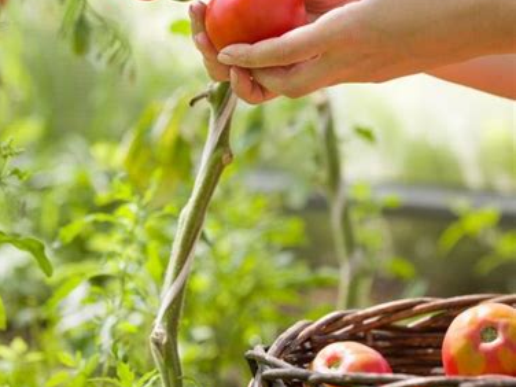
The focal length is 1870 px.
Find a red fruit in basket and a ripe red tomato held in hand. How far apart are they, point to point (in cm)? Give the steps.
Red fruit in basket: at (349, 364), depth ≈ 146.4 cm
Ripe red tomato held in hand: at (254, 10), depth ≈ 143.1 cm
Difference across the image ≈ 28.4 cm
Depth difference = 146.4 - 143.1 = 3.3 cm
Straight-line distance = sqrt(difference across the image^2 + depth difference^2) = sqrt(28.4^2 + 3.3^2) = 28.6 cm
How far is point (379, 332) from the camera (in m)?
1.625
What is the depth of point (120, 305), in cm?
179.6
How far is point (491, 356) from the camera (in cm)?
145.1
